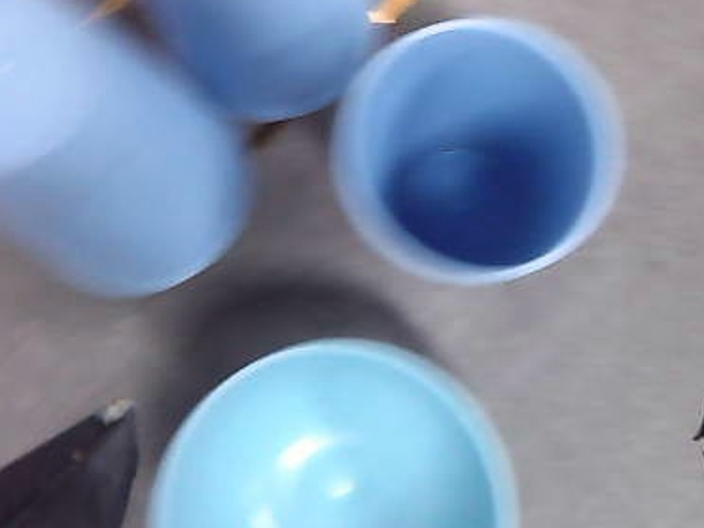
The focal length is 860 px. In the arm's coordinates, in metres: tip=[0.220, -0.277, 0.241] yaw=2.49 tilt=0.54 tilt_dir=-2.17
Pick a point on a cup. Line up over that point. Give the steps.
Cup: pixel (335, 508)
Spot straight below the gripper: (444, 394)
Error right in the image: about -0.042 m
Error up in the image: about -0.042 m
Image right, in the arm's axes = (cos(yaw), sin(yaw)) = (cos(2.49), sin(2.49)) = (-0.795, 0.606)
Image up, in the arm's axes = (-sin(yaw), cos(yaw)) = (-0.606, -0.795)
Move = error right * image right + error up * image up = -0.042 * (-0.795, 0.606) + (-0.042) * (-0.606, -0.795) = (0.059, 0.008) m
New position = tip + move = (0.220, -0.277) + (0.059, 0.008) = (0.279, -0.269) m
Distance to move = sqrt(0.059^2 + 0.008^2) = 0.060 m
Lined up before moving (within 0.02 m)? 0.060 >= 0.02, so no
